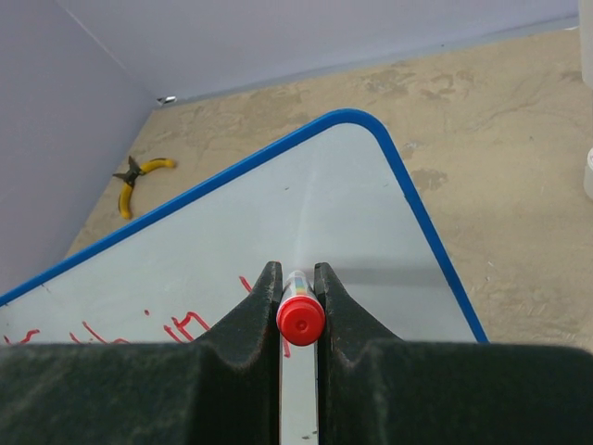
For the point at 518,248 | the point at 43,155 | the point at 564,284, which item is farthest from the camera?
the point at 43,155

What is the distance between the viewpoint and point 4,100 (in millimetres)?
614

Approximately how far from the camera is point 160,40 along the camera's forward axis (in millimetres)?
670

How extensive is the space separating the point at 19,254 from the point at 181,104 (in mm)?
377

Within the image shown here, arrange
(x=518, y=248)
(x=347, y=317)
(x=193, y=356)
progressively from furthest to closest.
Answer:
(x=518, y=248) > (x=347, y=317) > (x=193, y=356)

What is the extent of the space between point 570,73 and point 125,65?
0.71 meters

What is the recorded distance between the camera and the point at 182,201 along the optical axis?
0.659 ft

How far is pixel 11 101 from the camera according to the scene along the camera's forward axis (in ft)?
2.04

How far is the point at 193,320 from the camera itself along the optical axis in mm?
235

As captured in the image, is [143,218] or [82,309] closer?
[143,218]

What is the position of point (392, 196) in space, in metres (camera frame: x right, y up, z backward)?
(0.045, 0.012, -0.186)

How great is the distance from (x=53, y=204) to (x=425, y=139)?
0.60m

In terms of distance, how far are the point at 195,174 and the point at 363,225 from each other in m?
0.45

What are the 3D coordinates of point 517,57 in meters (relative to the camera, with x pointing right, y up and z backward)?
(0.225, 0.168, -0.405)

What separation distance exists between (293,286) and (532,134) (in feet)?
1.08

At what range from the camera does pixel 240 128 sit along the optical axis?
0.60m

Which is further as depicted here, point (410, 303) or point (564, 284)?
point (564, 284)

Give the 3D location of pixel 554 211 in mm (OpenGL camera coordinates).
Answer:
(202, 8, -309)

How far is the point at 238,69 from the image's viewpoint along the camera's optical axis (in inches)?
26.30

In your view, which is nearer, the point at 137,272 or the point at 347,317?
the point at 347,317

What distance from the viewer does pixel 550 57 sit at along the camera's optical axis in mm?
385

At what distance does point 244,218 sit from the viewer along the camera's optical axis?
200mm

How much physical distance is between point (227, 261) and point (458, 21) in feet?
1.38
